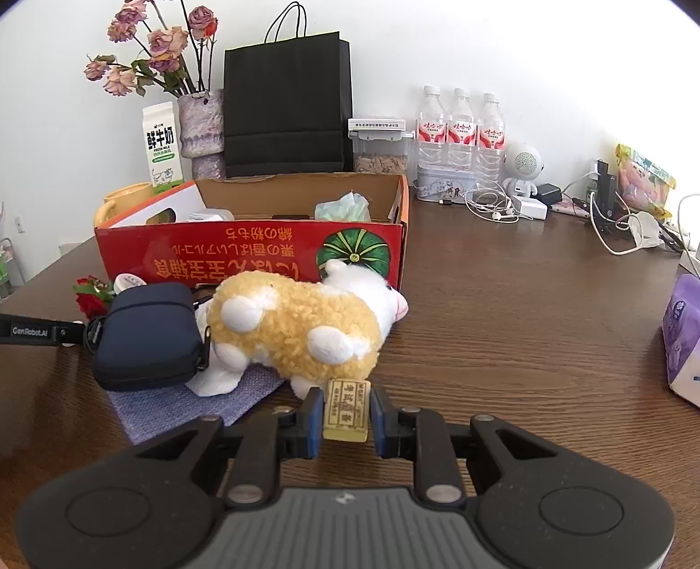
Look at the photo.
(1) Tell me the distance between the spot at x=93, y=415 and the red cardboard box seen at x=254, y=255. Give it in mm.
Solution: 183 mm
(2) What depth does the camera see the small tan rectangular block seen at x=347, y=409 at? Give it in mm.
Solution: 117 mm
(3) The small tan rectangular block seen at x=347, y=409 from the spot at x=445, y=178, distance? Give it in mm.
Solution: 543 mm
